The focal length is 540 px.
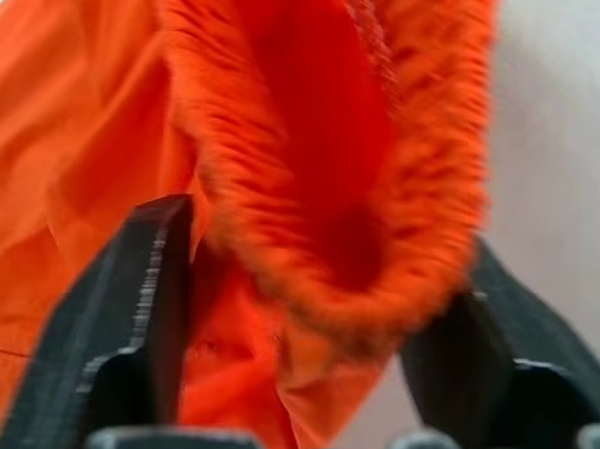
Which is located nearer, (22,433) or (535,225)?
(22,433)

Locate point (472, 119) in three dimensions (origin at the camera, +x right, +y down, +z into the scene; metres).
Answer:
(0.022, -0.013, 0.069)

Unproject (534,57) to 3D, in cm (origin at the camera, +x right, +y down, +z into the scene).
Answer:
(7.8, -5.6, 18.4)

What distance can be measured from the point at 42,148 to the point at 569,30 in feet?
0.669

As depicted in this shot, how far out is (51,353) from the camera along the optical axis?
60mm

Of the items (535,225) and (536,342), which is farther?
(535,225)

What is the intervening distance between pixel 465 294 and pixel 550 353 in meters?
0.011

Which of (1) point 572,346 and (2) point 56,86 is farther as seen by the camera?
(2) point 56,86

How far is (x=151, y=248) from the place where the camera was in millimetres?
72

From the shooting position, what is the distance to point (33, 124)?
22.2 cm

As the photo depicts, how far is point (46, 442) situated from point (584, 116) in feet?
0.549

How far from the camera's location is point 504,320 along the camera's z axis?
7.0 centimetres

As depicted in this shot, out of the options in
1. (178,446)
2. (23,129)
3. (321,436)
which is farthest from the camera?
(23,129)

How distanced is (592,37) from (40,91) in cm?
22.2

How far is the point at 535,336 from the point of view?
7.0 cm

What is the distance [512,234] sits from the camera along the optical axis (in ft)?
0.520

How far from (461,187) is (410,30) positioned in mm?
29

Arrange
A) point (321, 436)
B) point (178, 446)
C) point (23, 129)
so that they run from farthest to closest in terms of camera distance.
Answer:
1. point (23, 129)
2. point (321, 436)
3. point (178, 446)

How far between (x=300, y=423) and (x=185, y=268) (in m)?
0.061

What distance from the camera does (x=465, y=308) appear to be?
71 mm

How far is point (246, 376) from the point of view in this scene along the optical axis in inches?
4.92

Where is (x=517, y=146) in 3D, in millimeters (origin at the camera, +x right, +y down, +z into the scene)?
(66, -24, 170)

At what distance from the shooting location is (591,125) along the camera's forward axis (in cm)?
16.6
